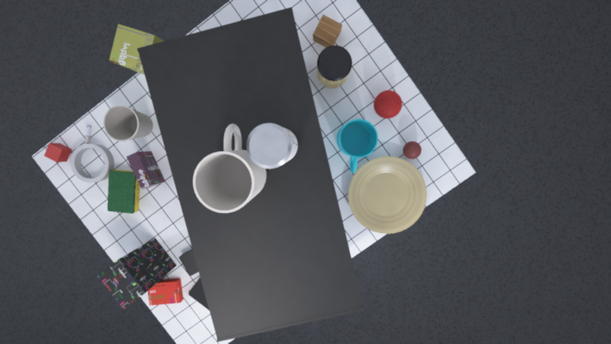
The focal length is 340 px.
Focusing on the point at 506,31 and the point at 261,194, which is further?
the point at 506,31

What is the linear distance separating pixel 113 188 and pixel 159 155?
5.27 inches

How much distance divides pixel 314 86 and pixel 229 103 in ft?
1.16

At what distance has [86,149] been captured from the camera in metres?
0.86

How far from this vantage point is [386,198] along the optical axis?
848mm

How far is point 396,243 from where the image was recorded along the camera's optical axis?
67.94 inches

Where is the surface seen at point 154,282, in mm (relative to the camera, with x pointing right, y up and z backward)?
(-337, -247, -767)

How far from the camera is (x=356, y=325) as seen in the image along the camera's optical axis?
176.9 centimetres

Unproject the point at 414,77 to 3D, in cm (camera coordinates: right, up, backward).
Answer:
(52.6, 45.4, -165.4)

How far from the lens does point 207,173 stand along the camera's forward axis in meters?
0.48

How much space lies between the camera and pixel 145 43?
2.097ft

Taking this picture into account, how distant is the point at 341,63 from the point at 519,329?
1.76 metres

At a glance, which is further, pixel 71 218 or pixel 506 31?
pixel 71 218

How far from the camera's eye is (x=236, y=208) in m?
0.43

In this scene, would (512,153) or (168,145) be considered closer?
(168,145)

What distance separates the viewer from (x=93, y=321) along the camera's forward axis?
1.81 metres

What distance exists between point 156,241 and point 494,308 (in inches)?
65.70
